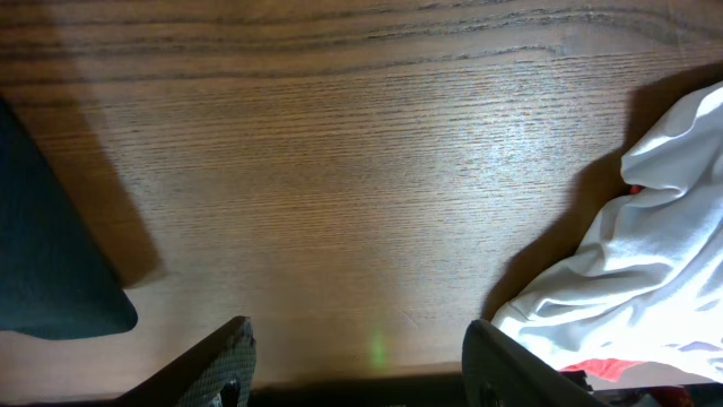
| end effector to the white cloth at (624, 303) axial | 85 millimeters |
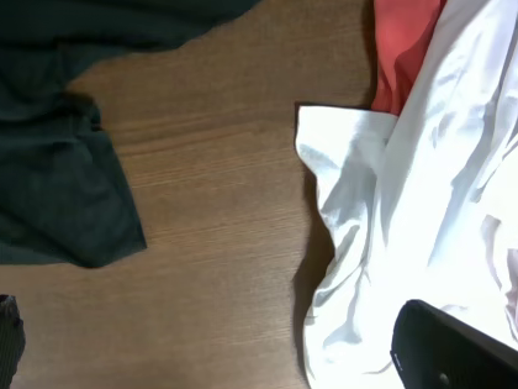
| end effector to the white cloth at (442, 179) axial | 228 millimeters |
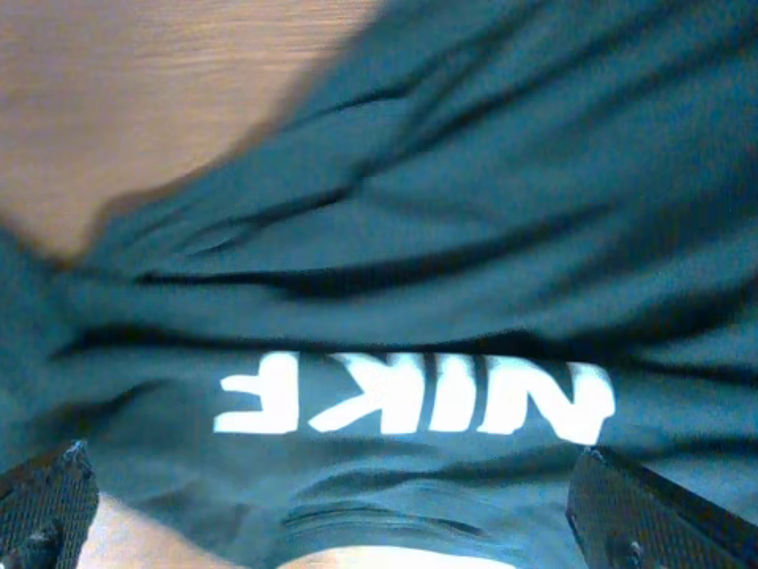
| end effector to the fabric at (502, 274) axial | 253 millimeters |
